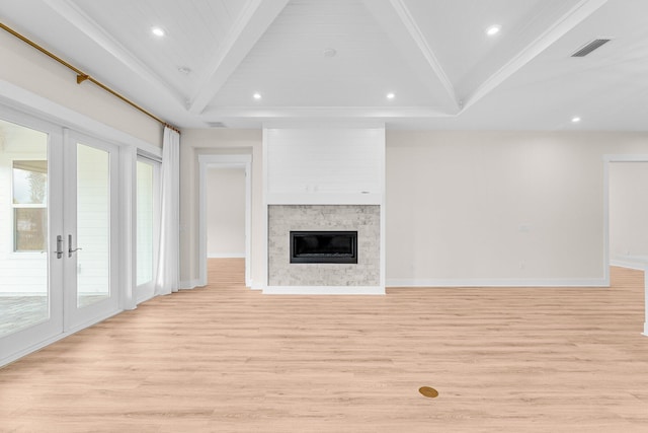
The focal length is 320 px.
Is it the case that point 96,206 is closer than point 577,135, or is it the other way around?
point 96,206

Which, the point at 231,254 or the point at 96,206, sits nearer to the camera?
the point at 96,206

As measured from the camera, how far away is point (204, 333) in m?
3.35

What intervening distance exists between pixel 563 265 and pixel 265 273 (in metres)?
5.20

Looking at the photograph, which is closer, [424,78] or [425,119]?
[424,78]

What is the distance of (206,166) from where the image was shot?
18.5ft

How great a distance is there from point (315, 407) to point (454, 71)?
3.90 metres

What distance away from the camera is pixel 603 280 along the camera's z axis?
5.55 metres

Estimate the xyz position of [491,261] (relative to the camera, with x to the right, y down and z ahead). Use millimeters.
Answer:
(2969, 789, 5609)

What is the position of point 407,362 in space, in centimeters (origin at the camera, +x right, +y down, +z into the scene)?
(70, 122, 265)

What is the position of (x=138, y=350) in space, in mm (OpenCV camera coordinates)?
(-1713, 1232, 2918)

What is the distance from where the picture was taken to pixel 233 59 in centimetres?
352

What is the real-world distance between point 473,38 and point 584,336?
3263mm

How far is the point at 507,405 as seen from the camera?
2061 millimetres

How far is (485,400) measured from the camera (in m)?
2.12

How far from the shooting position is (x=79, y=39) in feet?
9.00

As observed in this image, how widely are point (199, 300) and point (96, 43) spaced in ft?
11.0

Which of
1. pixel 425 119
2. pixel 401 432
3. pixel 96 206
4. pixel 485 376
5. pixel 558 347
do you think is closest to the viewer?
pixel 401 432

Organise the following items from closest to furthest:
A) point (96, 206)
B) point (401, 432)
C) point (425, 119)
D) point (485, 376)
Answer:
point (401, 432) < point (485, 376) < point (96, 206) < point (425, 119)

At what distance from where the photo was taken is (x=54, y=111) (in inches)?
118

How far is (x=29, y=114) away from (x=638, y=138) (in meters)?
8.77

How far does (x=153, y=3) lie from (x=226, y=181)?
7342mm

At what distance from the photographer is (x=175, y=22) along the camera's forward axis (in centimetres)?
293
